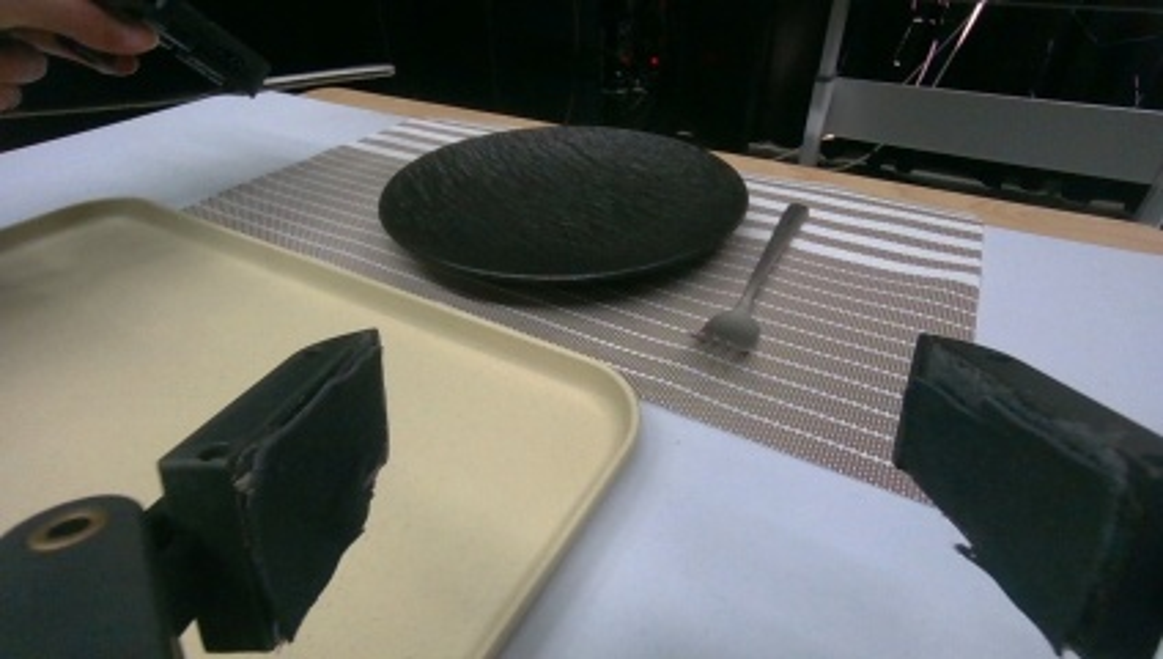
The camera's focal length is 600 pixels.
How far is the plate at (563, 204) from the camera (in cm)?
33.0
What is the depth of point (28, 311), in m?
0.286
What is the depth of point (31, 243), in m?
0.338
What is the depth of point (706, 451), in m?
0.211
